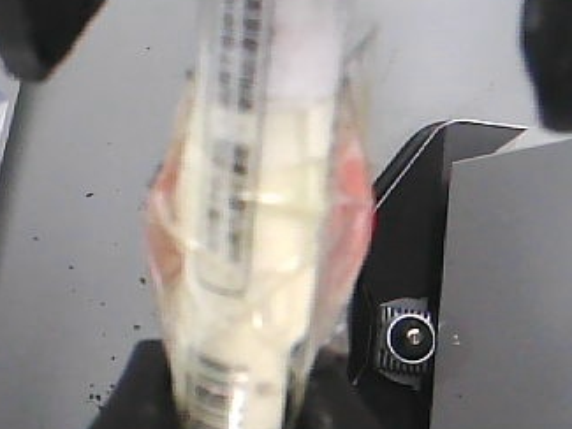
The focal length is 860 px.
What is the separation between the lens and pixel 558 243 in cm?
68.5

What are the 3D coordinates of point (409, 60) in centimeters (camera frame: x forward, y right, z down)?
(111.4, 15.8, -19.8)

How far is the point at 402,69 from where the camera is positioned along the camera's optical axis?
43.77 inches

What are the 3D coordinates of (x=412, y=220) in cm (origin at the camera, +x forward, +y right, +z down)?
(95.1, 13.7, 0.6)

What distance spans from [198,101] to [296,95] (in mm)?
10

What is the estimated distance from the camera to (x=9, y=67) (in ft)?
0.282

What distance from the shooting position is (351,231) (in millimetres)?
103

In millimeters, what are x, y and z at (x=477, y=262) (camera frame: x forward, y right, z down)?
(813, 175, 44)

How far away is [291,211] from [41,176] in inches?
40.31

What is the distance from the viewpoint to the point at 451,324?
2.770 feet

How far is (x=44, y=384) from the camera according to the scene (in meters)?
1.012

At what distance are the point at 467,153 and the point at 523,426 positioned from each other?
36.0 cm

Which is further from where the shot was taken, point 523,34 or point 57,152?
point 57,152

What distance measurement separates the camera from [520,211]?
0.752 m

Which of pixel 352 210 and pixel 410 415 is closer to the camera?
pixel 352 210

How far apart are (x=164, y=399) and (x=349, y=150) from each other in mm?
34

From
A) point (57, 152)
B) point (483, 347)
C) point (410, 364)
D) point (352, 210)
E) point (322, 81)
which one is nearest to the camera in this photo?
point (322, 81)

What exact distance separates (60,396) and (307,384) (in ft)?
3.169

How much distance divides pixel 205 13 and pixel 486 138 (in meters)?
0.926

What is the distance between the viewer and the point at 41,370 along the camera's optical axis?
1015 mm

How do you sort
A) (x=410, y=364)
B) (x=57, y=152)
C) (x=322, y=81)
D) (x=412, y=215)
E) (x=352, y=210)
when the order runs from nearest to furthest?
(x=322, y=81) < (x=352, y=210) < (x=410, y=364) < (x=412, y=215) < (x=57, y=152)

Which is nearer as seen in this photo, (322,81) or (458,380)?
(322,81)

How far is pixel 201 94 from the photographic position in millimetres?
83
